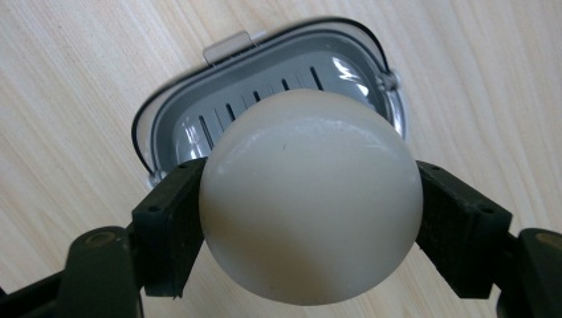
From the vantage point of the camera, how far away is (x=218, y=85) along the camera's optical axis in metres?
0.175

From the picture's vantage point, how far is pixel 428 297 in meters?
0.218

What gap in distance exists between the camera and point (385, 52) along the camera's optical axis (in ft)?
0.572

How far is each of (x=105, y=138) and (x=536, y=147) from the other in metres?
0.285

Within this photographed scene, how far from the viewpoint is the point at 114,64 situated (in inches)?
6.93

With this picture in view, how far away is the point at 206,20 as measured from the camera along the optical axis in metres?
0.170

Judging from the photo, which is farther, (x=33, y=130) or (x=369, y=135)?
(x=33, y=130)

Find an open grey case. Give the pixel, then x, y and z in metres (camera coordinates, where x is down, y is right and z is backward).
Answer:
(198, 126), at (-0.020, -0.052, -0.182)

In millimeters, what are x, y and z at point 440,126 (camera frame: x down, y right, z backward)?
(-21, 104, -186)

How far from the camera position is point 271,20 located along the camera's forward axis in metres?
0.170

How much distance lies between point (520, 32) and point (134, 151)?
0.825 feet

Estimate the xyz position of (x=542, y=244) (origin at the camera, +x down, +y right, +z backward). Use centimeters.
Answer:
(1.8, 5.5, -6.0)

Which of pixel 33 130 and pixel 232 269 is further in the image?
pixel 33 130

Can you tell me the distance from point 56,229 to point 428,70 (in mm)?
273

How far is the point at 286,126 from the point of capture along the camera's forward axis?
0.235 feet

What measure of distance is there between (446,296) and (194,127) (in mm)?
222

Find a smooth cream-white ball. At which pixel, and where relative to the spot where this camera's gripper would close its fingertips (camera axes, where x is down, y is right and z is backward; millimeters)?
(309, 195), offset (3, -1, 37)

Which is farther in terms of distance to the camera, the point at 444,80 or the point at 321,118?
the point at 444,80

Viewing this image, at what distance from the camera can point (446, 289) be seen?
0.216 metres
